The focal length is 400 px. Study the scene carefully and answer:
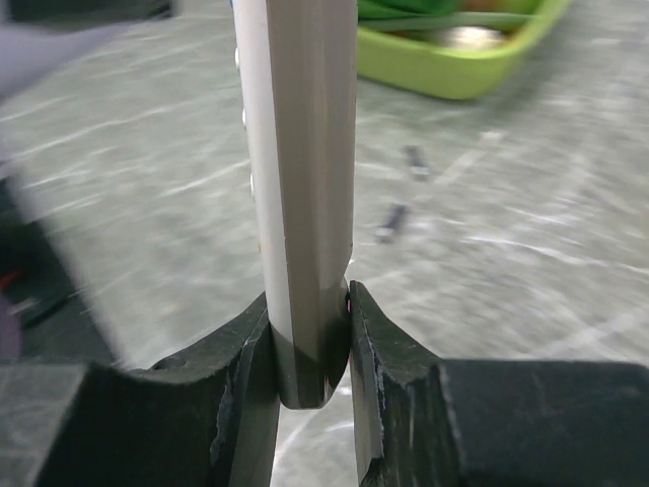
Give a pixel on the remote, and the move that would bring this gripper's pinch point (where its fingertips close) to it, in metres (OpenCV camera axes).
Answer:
(305, 172), offset (0.000, -0.032, -0.068)

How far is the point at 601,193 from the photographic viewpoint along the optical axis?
373mm

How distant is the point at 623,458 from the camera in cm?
2.9

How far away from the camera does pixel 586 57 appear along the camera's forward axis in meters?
0.451

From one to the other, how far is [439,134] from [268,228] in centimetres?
37.9

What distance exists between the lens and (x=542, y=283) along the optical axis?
0.341 m

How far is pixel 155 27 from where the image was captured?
0.576 m

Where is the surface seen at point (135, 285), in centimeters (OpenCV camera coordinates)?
(-19.2, 4.3, 38.8)

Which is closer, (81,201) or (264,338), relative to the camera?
(264,338)

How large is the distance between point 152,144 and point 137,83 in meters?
0.117

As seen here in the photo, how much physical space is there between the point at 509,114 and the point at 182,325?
0.397 metres

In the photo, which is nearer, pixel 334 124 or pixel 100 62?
pixel 334 124

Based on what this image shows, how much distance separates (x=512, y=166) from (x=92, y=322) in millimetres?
435

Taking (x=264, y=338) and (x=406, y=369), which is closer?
(x=406, y=369)

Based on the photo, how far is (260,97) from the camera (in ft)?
0.241

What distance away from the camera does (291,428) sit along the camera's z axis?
0.313 m

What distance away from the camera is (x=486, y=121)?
16.81 inches

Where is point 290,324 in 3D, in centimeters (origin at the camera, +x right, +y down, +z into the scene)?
(-1.0, 2.1, 10.0)
